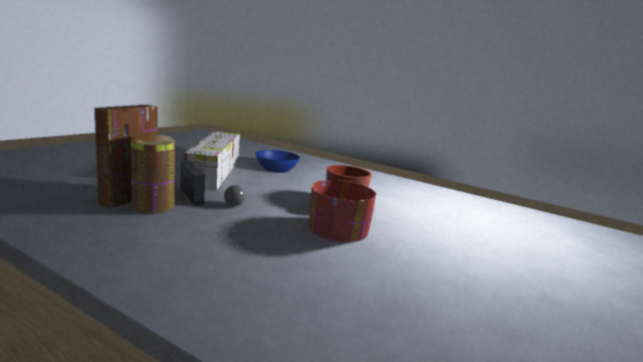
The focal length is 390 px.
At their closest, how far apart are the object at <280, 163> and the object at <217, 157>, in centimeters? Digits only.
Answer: 5.0
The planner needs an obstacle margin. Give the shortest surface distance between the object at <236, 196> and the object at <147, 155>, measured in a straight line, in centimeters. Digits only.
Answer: 8.5
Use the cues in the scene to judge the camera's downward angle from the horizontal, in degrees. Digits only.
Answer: 16
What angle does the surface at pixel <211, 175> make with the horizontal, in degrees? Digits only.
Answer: 89
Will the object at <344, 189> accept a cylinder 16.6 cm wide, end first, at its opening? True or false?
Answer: false
